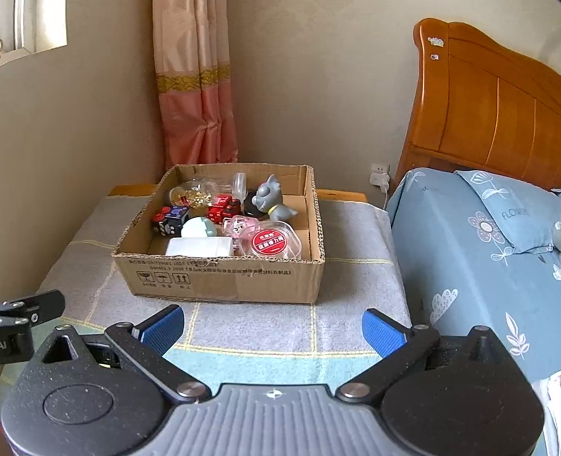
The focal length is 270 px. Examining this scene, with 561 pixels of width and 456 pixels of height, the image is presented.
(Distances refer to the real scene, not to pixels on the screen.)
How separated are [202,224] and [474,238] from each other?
28.07 inches

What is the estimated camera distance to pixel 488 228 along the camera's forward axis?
2.261ft

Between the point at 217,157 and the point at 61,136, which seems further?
the point at 217,157

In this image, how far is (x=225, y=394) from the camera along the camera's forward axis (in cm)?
5.3

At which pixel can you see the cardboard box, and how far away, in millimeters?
[224, 276], 307 millimeters

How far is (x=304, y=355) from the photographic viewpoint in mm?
290

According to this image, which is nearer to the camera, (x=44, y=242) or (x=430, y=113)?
(x=44, y=242)

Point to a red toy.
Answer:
(224, 207)

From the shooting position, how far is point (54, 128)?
384 millimetres

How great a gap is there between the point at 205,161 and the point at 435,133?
2.727ft

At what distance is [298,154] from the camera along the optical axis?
46.75 inches

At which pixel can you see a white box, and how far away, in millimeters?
[200,246], 339 millimeters

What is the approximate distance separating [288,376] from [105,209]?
1.532 ft

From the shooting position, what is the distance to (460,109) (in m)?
0.816

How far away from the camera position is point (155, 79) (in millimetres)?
752

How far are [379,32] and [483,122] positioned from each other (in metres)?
0.534

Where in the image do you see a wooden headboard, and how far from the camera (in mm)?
(488,101), 783 mm

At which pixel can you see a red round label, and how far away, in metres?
(271, 241), 0.353 metres

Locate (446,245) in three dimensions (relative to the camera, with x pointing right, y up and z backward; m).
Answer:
(0.452, -0.041, -0.659)

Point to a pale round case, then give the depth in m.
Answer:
[198,228], 0.389 m

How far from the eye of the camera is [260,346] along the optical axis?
297mm

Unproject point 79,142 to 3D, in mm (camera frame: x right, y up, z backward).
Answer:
(-438, 197, -473)

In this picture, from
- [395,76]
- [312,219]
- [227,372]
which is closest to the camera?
[227,372]
